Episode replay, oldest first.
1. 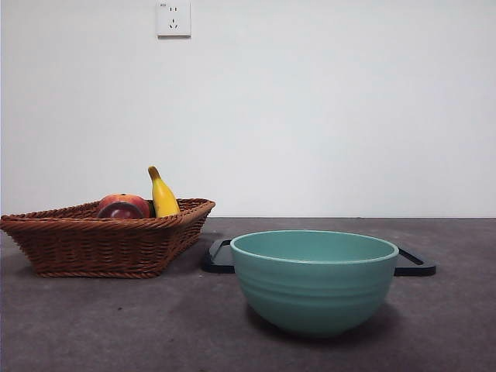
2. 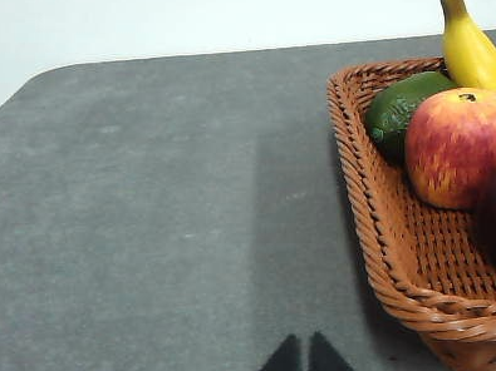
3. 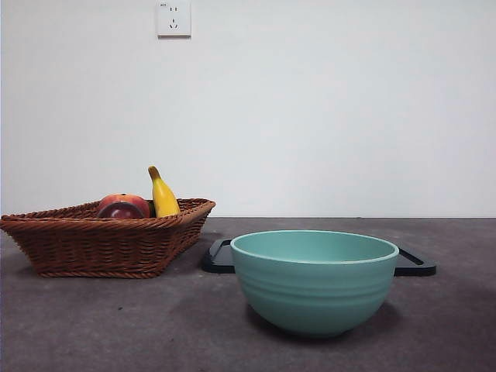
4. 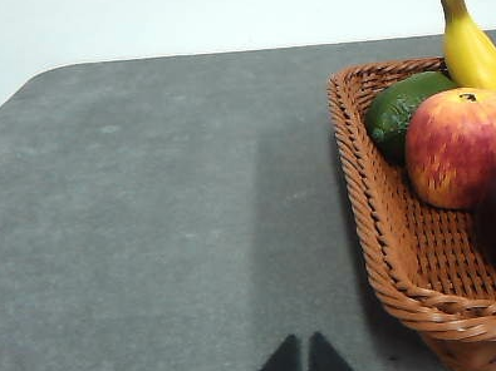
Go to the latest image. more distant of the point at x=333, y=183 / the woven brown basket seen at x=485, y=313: The point at x=333, y=183.
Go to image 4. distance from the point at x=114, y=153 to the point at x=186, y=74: 20.2 cm.
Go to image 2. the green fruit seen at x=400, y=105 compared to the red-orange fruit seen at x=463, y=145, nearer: The red-orange fruit.
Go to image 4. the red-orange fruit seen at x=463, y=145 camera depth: 30.9 cm.
